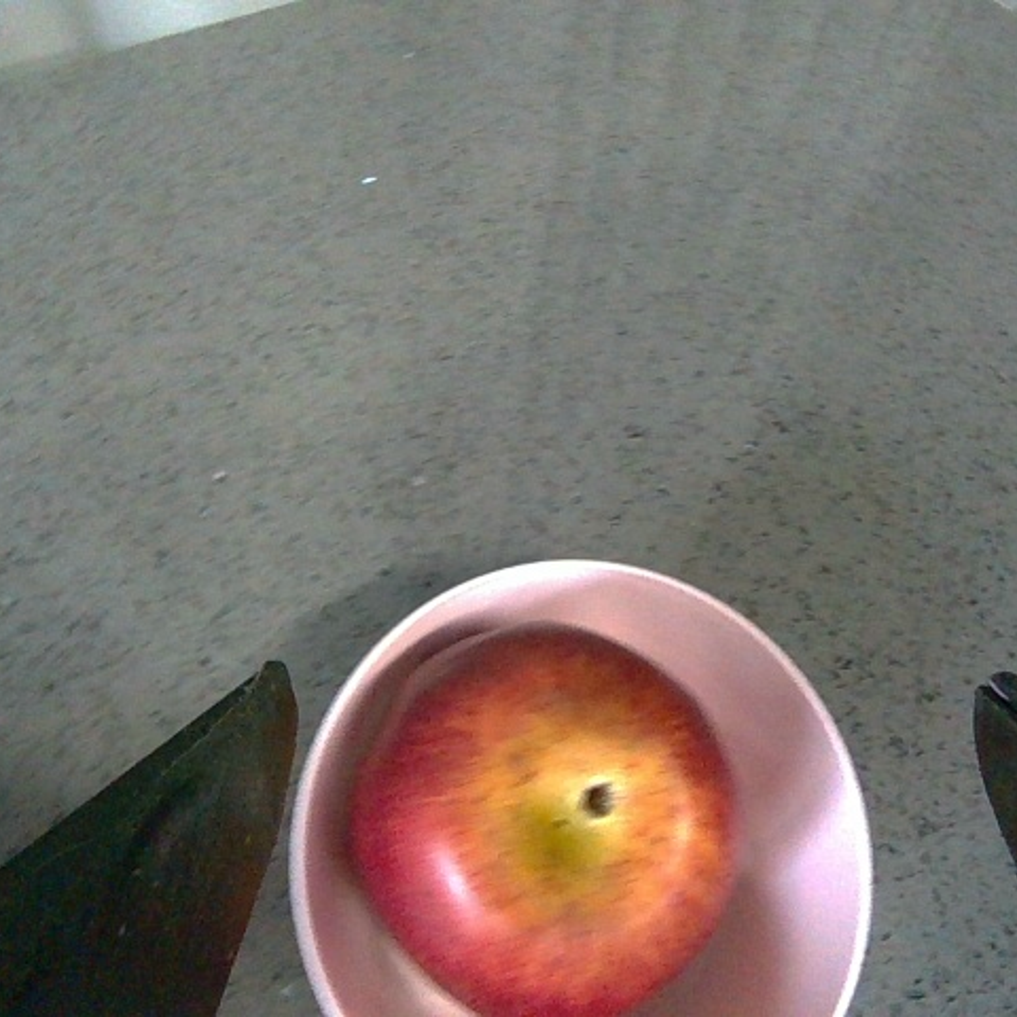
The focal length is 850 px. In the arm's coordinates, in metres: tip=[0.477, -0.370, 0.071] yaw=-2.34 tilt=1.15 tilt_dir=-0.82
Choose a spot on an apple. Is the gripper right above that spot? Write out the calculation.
Apple: at (543, 835)
Where the gripper would land: (562, 816)
Gap right in the picture ≈ -0.003 m
Gap up in the picture ≈ -0.003 m
Picture right, in the arm's axes = (cos(yaw), sin(yaw)) = (cos(-2.34), sin(-2.34)) = (-0.696, -0.718)
Picture up, in the arm's axes = (-sin(yaw), cos(yaw)) = (0.718, -0.696)
Move = gap right · picture right + gap up · picture up = -0.003 · (-0.696, -0.718) + (-0.003) · (0.718, -0.696) = (0.000, 0.004) m
New position = tip + move = (0.477, -0.370) + (0.000, 0.004) = (0.477, -0.366) m
Length of the move = √(0.000² + 0.004²) = 0.004 m
Lined up (within 0.02 m)? 0.004 < 0.02, so yes
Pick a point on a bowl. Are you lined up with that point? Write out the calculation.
Bowl: at (784, 954)
Where the gripper would land: (562, 816)
Gap right in the picture ≈ 0.053 m
Gap up in the picture ≈ -0.013 m
Picture right, in the arm's axes = (cos(yaw), sin(yaw)) = (cos(-2.34), sin(-2.34)) = (-0.696, -0.718)
Picture up, in the arm's axes = (-sin(yaw), cos(yaw)) = (0.718, -0.696)
Move = gap right · picture right + gap up · picture up = 0.053 · (-0.696, -0.718) + (-0.013) · (0.718, -0.696) = (-0.046, -0.029) m
New position = tip + move = (0.477, -0.370) + (-0.046, -0.029) = (0.431, -0.399) m
Length of the move = √((-0.046)² + (-0.029)²) = 0.054 m
Lined up (within 0.02 m)? 0.054 ≥ 0.02, so no
